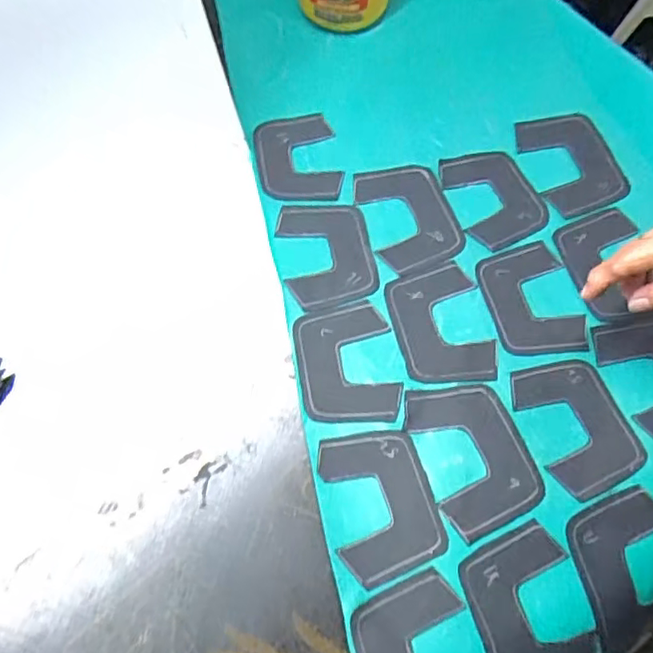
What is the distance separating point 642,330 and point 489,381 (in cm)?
13.8

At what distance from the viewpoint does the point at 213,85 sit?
53.6 centimetres

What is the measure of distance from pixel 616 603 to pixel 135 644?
0.339 m

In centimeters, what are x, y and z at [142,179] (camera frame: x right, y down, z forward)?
(-18.7, -15.0, 61.6)

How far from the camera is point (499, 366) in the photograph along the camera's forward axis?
0.485 m

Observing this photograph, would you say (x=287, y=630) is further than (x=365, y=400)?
No

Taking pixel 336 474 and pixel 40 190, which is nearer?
pixel 336 474

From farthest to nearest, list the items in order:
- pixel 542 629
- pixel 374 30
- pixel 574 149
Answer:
pixel 374 30
pixel 574 149
pixel 542 629

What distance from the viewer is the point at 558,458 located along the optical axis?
0.453m

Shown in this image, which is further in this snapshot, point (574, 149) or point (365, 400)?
point (574, 149)

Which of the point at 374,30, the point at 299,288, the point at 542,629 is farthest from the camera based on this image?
the point at 374,30

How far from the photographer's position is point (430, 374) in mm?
479

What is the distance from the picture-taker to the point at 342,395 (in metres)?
0.470

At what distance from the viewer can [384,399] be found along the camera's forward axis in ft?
1.544

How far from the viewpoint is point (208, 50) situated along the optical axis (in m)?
0.503

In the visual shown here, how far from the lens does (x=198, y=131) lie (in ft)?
1.892

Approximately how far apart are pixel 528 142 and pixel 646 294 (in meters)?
0.207

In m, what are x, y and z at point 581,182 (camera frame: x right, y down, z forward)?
(0.233, -0.132, 0.553)

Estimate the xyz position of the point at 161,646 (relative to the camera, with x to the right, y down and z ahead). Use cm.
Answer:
(-11.0, 21.3, 40.2)

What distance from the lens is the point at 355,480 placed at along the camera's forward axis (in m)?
0.443

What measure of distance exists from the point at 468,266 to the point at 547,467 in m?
0.175

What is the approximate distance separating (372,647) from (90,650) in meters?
0.186

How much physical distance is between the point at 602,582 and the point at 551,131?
393 mm
